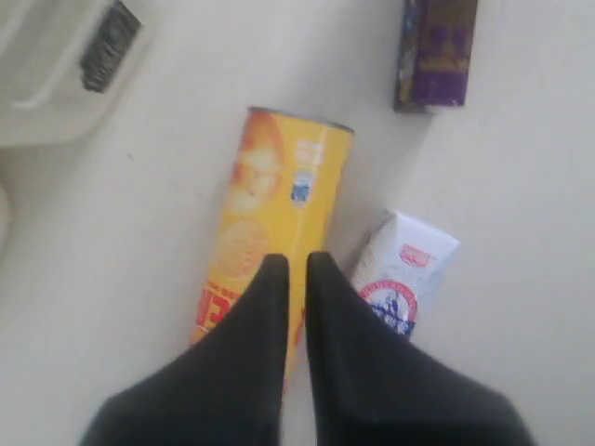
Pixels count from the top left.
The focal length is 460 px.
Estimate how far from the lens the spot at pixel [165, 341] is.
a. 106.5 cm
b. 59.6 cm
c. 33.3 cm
c
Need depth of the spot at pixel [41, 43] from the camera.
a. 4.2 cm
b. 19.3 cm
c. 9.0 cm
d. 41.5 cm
b
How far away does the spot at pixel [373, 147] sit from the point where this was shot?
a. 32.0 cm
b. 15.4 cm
a
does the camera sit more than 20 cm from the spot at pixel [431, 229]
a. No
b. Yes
b
